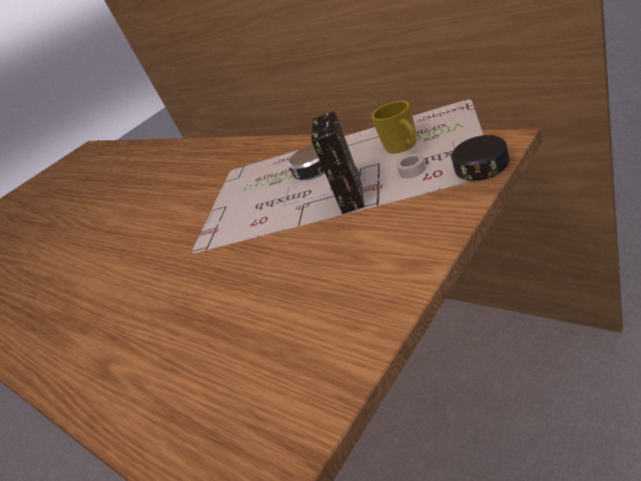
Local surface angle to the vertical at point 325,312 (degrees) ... 90
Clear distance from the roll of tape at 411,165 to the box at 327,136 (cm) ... 7
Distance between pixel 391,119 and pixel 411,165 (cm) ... 10
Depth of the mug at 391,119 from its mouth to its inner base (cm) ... 7
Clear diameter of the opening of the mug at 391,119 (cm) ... 6
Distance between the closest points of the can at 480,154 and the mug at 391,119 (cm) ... 9
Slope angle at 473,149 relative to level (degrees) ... 0
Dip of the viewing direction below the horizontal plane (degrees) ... 32
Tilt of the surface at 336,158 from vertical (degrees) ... 0
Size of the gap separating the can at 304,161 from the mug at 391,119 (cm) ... 10
